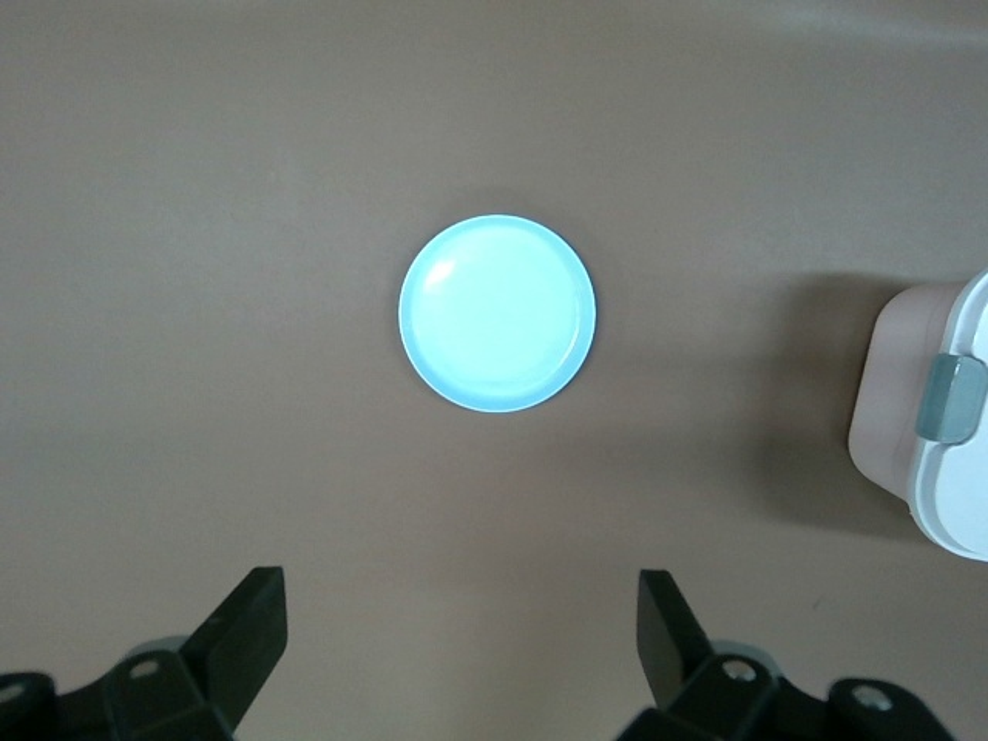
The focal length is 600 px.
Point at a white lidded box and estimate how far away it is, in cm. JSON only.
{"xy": [940, 433], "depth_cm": 43.8}
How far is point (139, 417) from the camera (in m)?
0.598
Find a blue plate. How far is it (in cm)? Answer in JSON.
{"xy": [497, 314], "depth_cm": 57.9}
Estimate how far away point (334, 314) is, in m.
0.584
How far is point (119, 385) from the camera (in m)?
0.593
